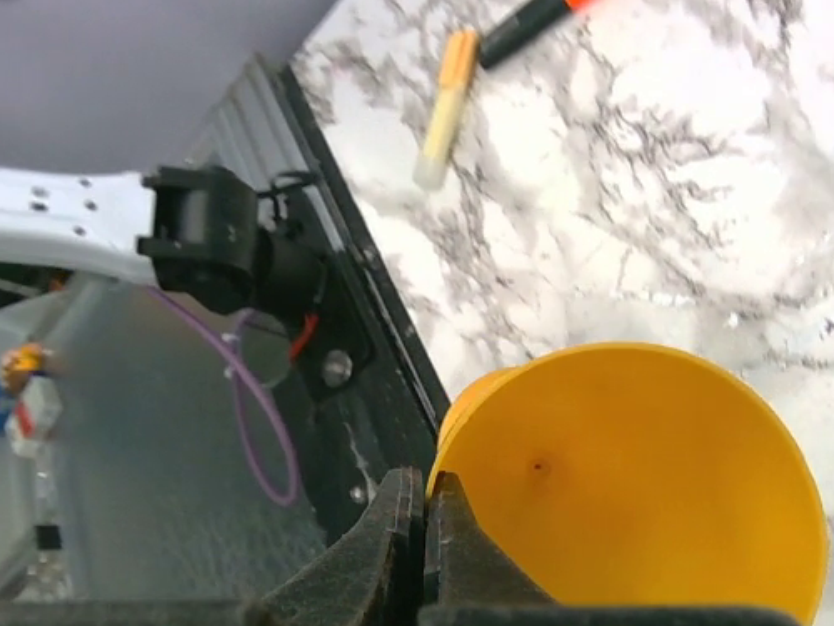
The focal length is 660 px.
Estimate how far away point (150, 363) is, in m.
0.70
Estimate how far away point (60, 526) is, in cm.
76.0
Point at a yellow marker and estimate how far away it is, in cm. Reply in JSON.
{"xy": [461, 50], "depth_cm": 48.2}
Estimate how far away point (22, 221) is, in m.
0.40
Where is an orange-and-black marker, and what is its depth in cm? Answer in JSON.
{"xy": [506, 45], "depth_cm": 46.4}
